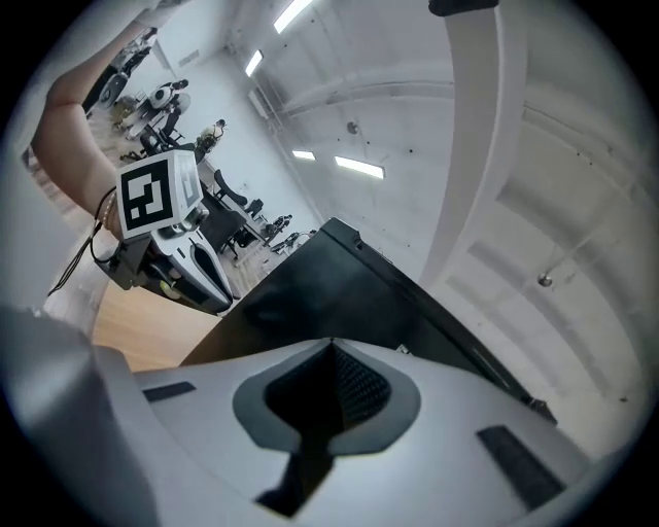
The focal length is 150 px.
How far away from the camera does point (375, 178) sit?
3.723 metres

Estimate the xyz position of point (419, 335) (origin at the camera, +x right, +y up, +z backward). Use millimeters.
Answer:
(81, -67, -128)

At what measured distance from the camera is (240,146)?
4.201 m

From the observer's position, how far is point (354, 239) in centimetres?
18.9

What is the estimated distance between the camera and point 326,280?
17.2 centimetres

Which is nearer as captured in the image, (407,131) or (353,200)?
(407,131)

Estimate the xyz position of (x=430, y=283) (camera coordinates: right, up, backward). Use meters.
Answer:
(1.448, -0.295, -2.068)

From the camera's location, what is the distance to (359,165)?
8.387 ft

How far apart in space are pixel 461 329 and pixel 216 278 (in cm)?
31.6

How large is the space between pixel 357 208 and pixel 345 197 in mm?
667

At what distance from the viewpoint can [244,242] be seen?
10.074ft

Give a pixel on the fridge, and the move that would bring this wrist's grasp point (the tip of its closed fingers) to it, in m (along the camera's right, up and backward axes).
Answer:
(340, 293), offset (0.015, 0.022, -0.053)

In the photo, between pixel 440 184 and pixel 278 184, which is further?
pixel 278 184

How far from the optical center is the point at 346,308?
0.153 metres

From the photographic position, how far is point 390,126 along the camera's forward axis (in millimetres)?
2201

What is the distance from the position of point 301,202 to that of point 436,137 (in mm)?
5932

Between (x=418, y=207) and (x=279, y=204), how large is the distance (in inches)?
209.75

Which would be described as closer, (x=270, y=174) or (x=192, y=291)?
(x=192, y=291)
